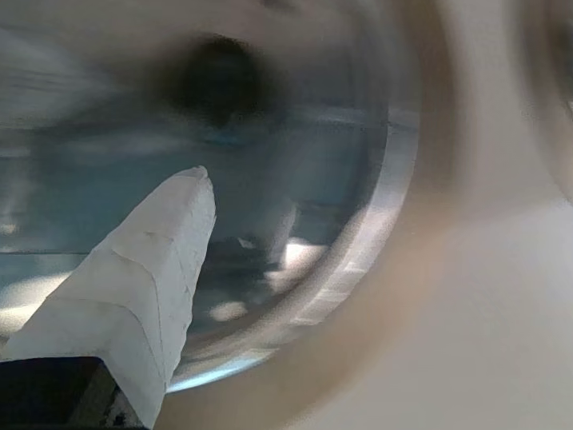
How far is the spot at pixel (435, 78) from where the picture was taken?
26.2 cm

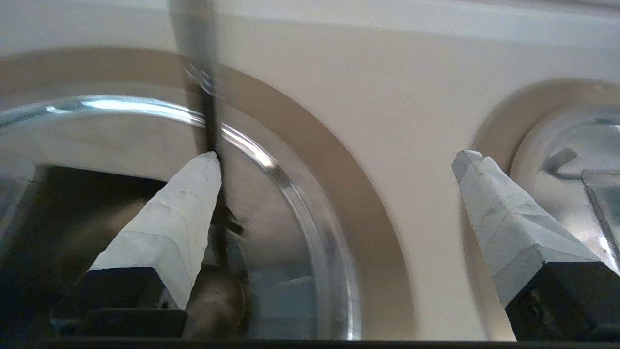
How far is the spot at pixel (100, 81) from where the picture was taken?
18.0 cm

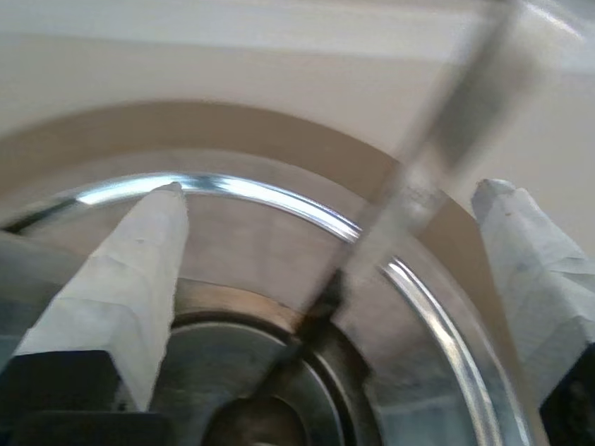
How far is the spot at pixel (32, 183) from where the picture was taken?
17.6 cm

